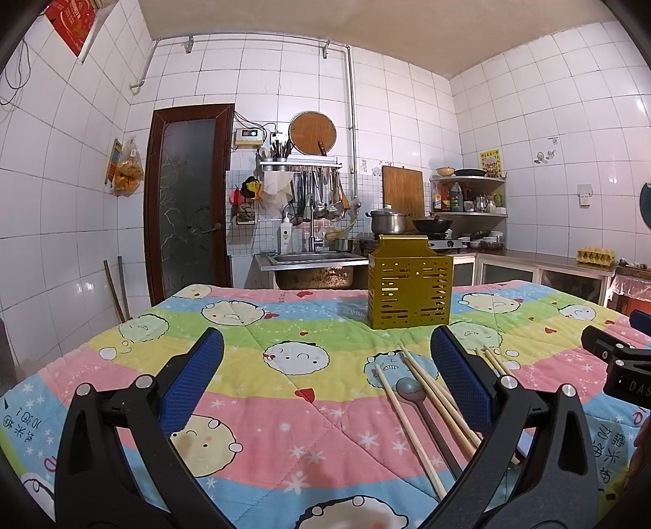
Can you tell if the colourful cartoon-print quilt located at [285, 362] is closer to the camera than the dark door located at [187, 195]? Format: JSON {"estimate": true}
the depth at the grey spoon located at [411, 391] (metres)? Format: JSON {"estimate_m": 0.23}
Quick one: the steel sink located at [309, 265] nearer the lens than point [419, 198]? Format: JSON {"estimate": true}
how far the steel sink located at [309, 265] from the colourful cartoon-print quilt located at [285, 362]
[metres] Format: JSON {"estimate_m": 0.92}
What is the true 3D distance from the grey spoon located at [411, 391] to the dark door located at [187, 195] (metres)? Format: JSON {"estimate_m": 1.77}
Camera-to-yellow slotted utensil holder located at [409, 291] range (metres)? Format: JSON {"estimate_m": 0.42}
Taking depth into account, what's the distance between the yellow slotted utensil holder located at [409, 291] and point [314, 60] (metres)? Format: JSON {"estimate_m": 2.16}
Determine whether point [281, 331] is positioned farther from the camera than point [423, 207]. Format: JSON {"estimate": false}
